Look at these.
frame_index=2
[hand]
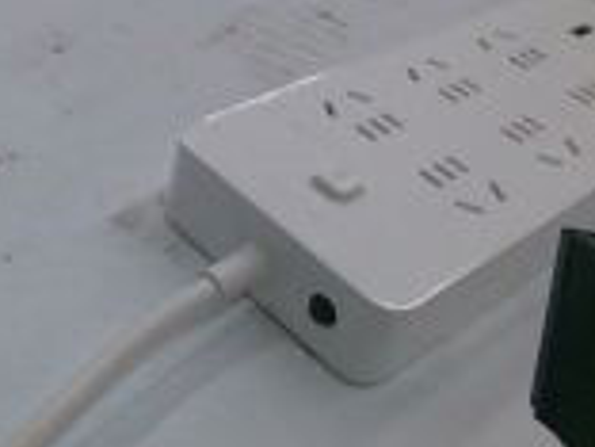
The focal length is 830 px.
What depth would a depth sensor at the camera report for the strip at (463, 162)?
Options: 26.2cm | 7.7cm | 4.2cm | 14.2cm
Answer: 26.2cm
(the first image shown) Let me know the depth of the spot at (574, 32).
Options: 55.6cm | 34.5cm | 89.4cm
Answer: 34.5cm
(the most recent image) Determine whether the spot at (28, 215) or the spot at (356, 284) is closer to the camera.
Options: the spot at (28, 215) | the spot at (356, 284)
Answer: the spot at (356, 284)
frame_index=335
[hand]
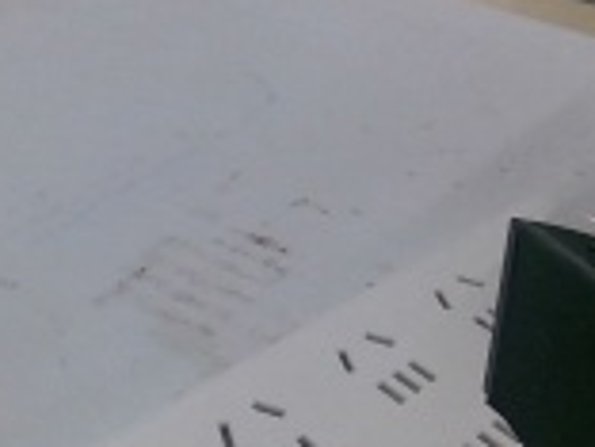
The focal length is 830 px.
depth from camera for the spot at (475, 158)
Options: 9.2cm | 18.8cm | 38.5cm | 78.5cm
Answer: 38.5cm
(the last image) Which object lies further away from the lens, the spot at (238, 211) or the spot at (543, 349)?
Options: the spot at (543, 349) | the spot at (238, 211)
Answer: the spot at (238, 211)
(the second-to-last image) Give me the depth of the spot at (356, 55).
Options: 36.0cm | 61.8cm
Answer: 36.0cm
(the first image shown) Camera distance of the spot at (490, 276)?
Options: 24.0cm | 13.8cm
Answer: 24.0cm
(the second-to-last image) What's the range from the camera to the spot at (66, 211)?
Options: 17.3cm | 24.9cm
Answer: 24.9cm
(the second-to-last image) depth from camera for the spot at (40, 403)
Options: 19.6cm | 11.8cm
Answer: 19.6cm
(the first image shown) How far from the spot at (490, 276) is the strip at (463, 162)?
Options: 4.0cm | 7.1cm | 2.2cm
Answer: 4.0cm
